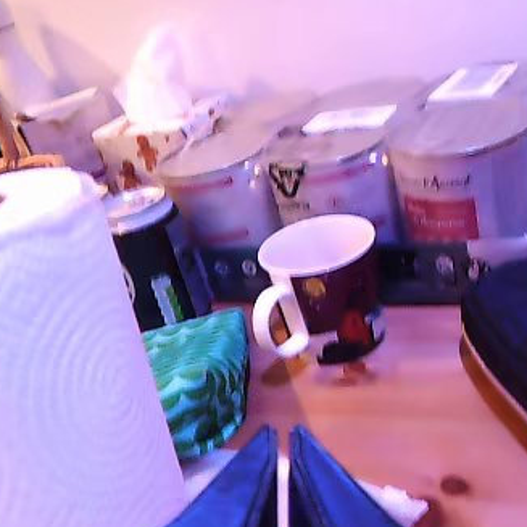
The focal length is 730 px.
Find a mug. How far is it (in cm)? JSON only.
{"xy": [318, 260], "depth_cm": 49.6}
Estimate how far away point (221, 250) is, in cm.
59.3
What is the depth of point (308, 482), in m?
0.106
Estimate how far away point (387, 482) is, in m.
0.398
